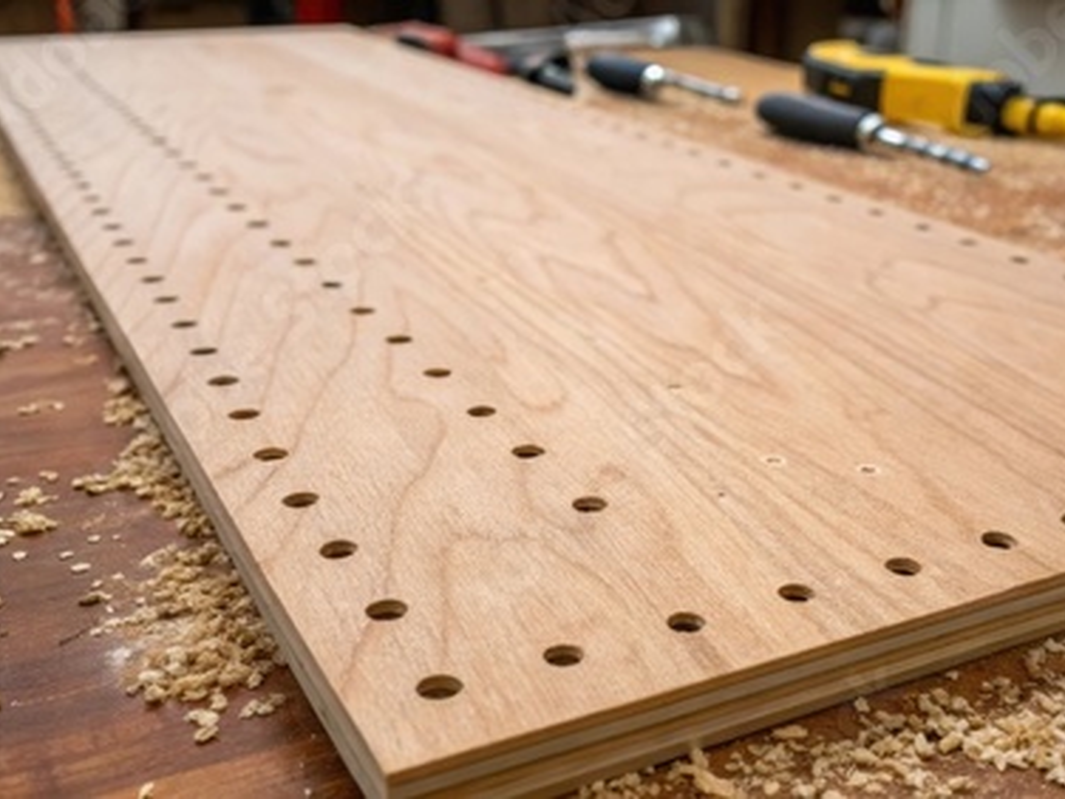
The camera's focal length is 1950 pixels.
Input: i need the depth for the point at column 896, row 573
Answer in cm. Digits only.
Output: 84.7
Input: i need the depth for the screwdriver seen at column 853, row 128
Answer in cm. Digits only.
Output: 143.8
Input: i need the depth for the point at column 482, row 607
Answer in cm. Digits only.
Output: 82.7
